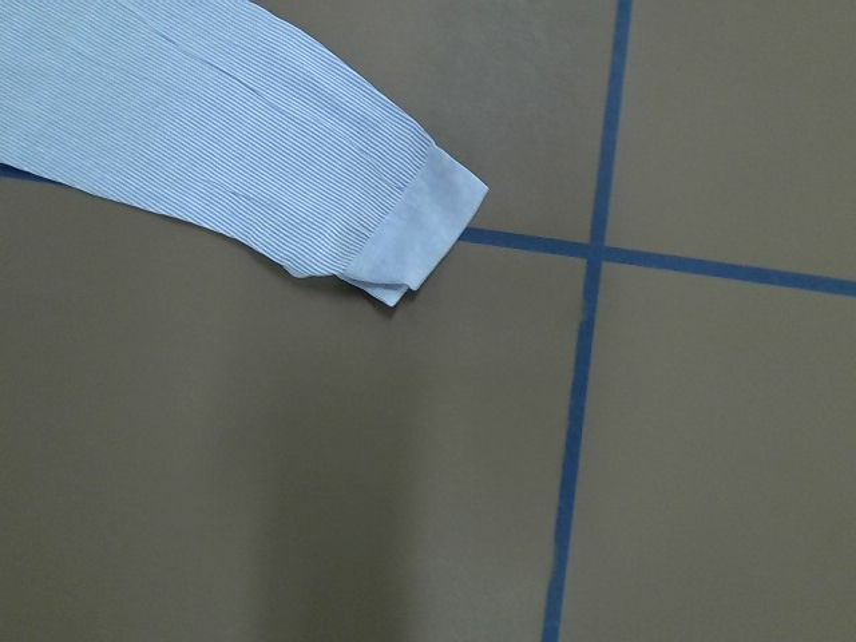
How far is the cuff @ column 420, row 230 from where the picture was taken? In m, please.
Maybe 0.397 m.
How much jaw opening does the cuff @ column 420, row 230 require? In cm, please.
Looks like 4.4 cm.
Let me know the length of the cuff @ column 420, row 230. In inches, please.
Estimated 4.0 in.
